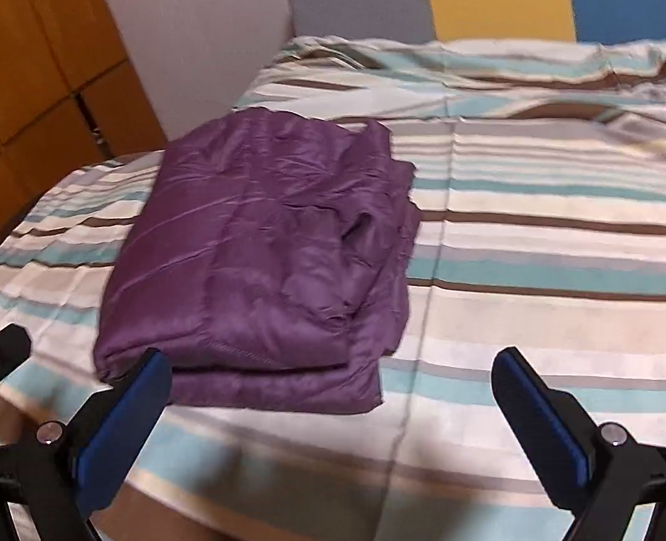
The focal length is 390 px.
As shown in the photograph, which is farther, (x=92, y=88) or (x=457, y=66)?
(x=92, y=88)

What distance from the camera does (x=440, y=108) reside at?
0.493 m

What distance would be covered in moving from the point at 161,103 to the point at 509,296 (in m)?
1.903

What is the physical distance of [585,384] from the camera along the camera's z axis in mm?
202

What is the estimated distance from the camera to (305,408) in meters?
0.232

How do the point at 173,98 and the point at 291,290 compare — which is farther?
the point at 173,98

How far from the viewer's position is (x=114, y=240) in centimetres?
46.1

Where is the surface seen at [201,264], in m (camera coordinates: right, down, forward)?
(-0.086, -0.003, 0.244)

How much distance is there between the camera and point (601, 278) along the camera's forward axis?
0.818 ft

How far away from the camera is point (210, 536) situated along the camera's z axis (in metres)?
0.189

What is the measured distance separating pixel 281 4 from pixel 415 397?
4.768 ft

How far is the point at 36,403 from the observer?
299mm

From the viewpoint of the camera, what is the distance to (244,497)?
0.207 m

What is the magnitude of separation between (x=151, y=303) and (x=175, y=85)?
5.636ft

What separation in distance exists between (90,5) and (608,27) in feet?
6.506

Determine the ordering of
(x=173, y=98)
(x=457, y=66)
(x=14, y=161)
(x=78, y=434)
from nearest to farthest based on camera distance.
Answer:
(x=78, y=434) < (x=457, y=66) < (x=14, y=161) < (x=173, y=98)

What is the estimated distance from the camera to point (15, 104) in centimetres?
97.2

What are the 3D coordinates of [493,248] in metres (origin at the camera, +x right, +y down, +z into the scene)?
(0.133, -0.017, 0.302)

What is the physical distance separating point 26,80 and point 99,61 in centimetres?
41.0

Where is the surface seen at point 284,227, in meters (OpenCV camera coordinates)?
(-0.033, -0.029, 0.259)

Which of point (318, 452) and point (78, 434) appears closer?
point (78, 434)

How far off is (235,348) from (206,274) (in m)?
0.051

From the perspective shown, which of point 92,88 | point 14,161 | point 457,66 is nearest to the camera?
point 457,66
